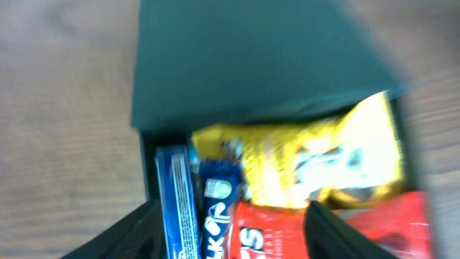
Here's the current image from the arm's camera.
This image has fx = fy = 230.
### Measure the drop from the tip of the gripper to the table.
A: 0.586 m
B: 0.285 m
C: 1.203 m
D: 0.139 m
D: 0.139 m

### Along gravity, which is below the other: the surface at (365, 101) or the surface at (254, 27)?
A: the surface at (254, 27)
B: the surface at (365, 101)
A: the surface at (254, 27)

